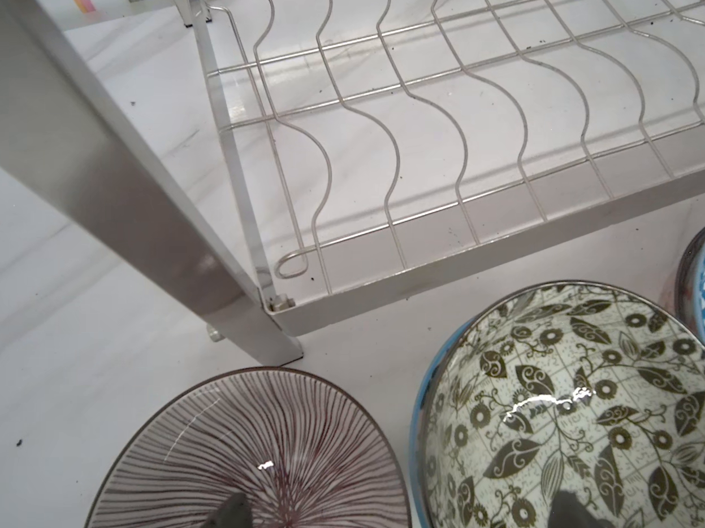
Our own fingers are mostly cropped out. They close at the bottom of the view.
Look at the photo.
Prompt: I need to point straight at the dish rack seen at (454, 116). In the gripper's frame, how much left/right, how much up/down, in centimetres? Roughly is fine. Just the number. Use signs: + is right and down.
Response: [4, -8]

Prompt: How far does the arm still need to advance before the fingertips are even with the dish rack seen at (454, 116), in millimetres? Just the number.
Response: 217

